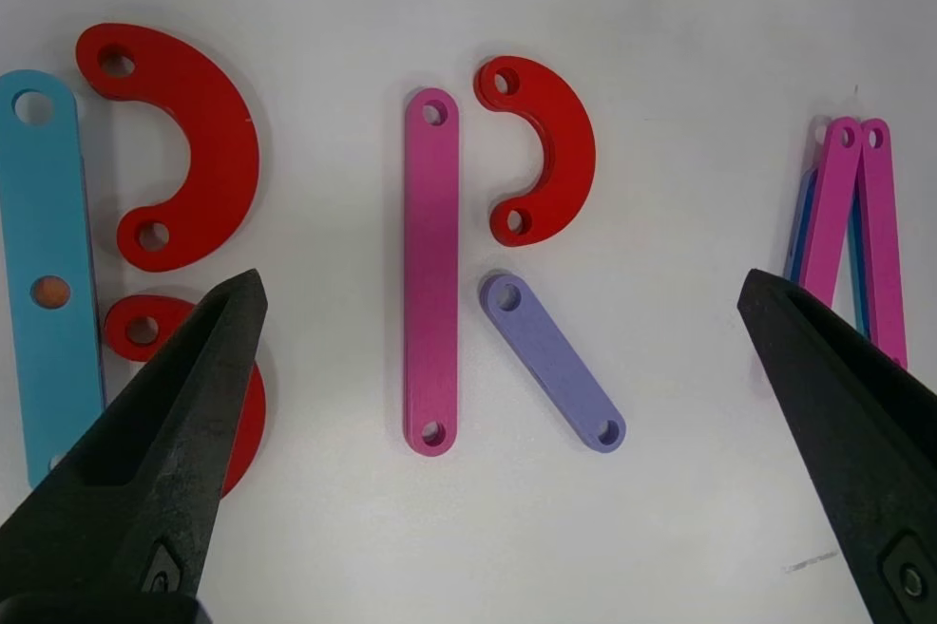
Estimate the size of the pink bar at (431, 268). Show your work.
True size ~ 12.9 cm
Endpoints: (431, 88), (431, 455)
Size in pixels = 455 - 88 = 367 px
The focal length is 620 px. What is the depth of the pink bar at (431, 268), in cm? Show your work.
Depth = focal length * true size / size in pixels = 620 * 12.9 / 367 = 21.8 cm
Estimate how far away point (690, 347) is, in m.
0.27
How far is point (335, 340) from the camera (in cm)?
21.3
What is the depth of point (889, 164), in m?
0.29
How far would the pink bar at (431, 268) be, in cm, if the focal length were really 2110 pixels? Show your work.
Depth = focal length * true size / size in pixels = 2110 * 12.9 / 367 = 74.2 cm
